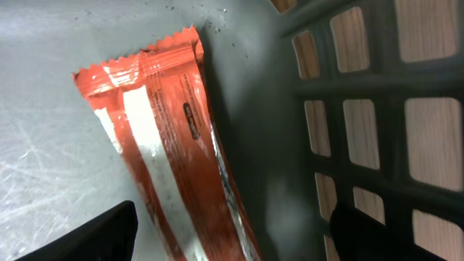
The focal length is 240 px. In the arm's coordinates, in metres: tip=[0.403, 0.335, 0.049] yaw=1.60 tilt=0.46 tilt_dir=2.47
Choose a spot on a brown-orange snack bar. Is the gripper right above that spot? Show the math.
Brown-orange snack bar: at (142, 90)
Going straight down, the gripper lands at: (228, 210)
Offset right in the picture ≈ -0.033 m
Offset up in the picture ≈ 0.049 m
Picture right, in the arm's axes = (cos(yaw), sin(yaw)) = (cos(1.60), sin(1.60)) = (-0.029, 1.000)
Picture up, in the arm's axes = (-sin(yaw), cos(yaw)) = (-1.000, -0.029)
Move = offset right * picture right + offset up * picture up = -0.033 * (-0.029, 1.000) + 0.049 * (-1.000, -0.029) = (-0.048, -0.034) m
Goal = tip + move = (0.403, 0.335) + (-0.048, -0.034) = (0.355, 0.301) m
Length of the move = sqrt((-0.048)^2 + (-0.034)^2) = 0.059 m
Lined up (within 0.02 m)? 0.059 >= 0.02, so no
